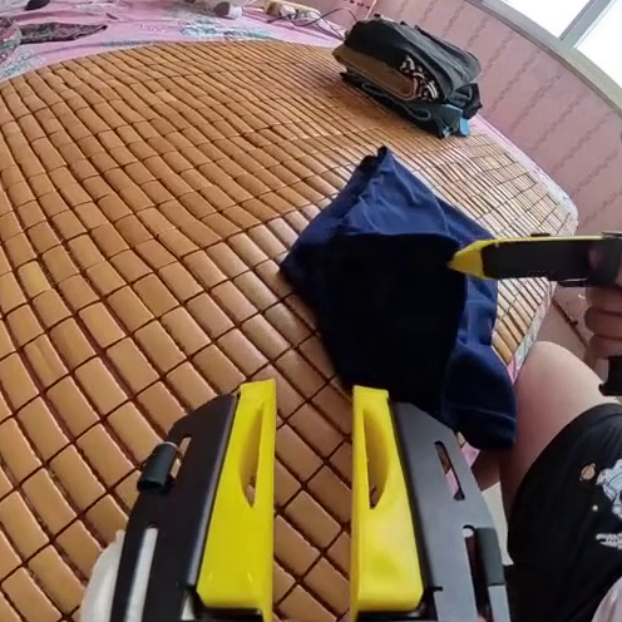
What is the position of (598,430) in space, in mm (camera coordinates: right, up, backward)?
(298, -109, -274)

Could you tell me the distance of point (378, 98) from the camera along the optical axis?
67.7cm

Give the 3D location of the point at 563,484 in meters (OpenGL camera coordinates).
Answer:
(0.248, -0.157, -0.259)

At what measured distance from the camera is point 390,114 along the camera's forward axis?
0.661 m

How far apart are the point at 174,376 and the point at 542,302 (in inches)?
20.33

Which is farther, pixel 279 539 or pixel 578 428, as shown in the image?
pixel 578 428

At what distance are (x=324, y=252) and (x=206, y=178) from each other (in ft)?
0.562

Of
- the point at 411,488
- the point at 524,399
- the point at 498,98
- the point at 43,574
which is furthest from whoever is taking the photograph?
the point at 498,98

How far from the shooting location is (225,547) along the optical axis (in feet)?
0.199

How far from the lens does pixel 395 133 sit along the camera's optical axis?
1.987ft

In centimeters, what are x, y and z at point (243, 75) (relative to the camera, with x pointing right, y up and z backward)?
(-12.0, 42.7, -56.5)

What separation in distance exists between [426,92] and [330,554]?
0.722 meters

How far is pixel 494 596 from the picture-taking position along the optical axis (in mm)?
50

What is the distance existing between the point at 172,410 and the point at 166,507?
0.514 feet

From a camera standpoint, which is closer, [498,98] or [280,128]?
[280,128]

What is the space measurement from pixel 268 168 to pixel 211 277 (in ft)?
0.618

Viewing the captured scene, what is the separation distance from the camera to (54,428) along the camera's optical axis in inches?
7.07

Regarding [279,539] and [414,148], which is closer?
[279,539]

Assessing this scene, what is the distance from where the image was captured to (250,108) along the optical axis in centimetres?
48.5

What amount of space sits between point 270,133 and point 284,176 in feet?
0.335

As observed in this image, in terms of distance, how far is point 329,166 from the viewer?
1.467ft

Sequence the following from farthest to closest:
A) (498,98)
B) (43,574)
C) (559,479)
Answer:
(498,98), (559,479), (43,574)

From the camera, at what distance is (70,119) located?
0.362m
